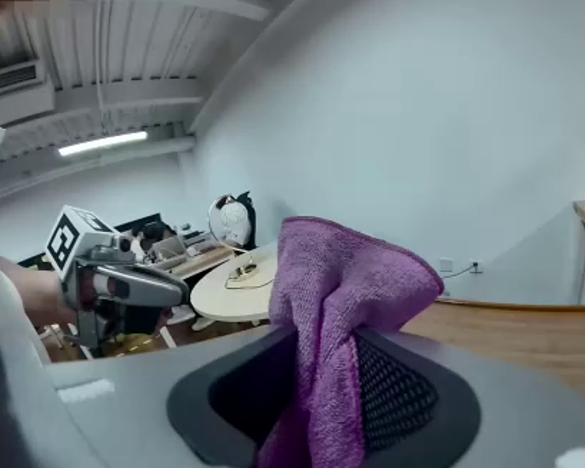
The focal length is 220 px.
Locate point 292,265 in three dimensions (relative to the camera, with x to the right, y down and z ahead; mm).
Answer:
(0, 16, 111)

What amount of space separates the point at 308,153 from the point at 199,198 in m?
2.884

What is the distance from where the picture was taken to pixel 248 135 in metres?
2.333

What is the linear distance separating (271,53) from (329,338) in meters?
2.388

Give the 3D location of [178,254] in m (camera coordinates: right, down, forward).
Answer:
(-1.060, 0.189, 1.923)

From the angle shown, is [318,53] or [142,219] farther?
[142,219]

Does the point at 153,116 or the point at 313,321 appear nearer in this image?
the point at 313,321

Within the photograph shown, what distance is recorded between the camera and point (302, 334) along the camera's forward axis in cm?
9.6

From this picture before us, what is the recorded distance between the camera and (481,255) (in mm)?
957

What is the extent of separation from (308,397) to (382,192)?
1.445 m

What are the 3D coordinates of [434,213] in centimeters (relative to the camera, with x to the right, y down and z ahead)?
(86.2, -11.8, 112.7)

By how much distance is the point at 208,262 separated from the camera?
5.190 feet

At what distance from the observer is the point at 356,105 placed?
1.273m

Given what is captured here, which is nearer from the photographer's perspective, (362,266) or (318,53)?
(362,266)

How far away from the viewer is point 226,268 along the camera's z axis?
1214 millimetres

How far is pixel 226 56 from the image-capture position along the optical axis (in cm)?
200.0

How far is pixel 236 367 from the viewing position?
0.224ft

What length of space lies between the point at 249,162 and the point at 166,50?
163.7 cm

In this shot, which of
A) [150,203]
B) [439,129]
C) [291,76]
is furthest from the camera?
[150,203]

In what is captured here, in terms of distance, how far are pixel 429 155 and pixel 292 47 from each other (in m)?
1.486

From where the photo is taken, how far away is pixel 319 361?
0.096 metres

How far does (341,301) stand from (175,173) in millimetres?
4659

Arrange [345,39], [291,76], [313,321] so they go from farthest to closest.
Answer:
1. [291,76]
2. [345,39]
3. [313,321]
